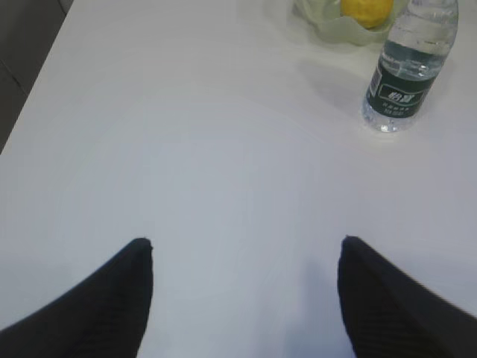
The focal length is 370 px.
Give the two-axis move, ignoring depth, that centers the gripper on the bottle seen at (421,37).
[a] 6.1 inches to the left, then 2.5 inches down [b] 6.1 inches to the left, then 2.5 inches up [c] 6.1 inches to the right, then 2.5 inches down [d] 6.1 inches to the right, then 2.5 inches up
[d]
How deep is the bottle relative to the fingertips, in the gripper's pointing direction?
[a] 19.0 inches [b] 4.7 inches [c] 9.5 inches
[c]
